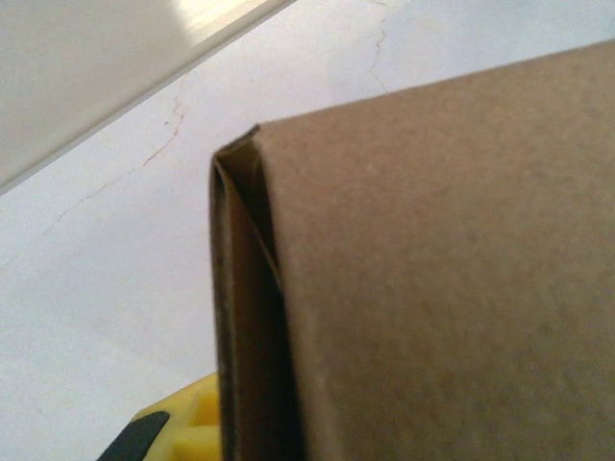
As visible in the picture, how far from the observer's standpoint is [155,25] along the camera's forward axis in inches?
13.22

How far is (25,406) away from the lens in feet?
0.672

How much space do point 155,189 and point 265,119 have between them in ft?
0.327

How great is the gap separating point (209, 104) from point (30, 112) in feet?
0.479

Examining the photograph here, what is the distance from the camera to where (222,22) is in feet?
1.253

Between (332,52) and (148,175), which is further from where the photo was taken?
(332,52)

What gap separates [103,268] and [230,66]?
20.6 cm

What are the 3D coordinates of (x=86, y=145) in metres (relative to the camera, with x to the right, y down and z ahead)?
(-0.185, -0.070, 0.312)

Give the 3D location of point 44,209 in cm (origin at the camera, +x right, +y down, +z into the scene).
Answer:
(-19.8, -1.5, 28.2)

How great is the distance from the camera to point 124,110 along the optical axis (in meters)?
0.333

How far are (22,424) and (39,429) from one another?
0.038 ft

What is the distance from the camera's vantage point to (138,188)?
279mm

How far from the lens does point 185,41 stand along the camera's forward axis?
36.6 cm

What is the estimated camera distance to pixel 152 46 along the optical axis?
1.133 feet

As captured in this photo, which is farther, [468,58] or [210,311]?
[468,58]

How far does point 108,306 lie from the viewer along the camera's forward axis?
23.0 centimetres

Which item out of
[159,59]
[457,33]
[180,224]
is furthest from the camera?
[159,59]
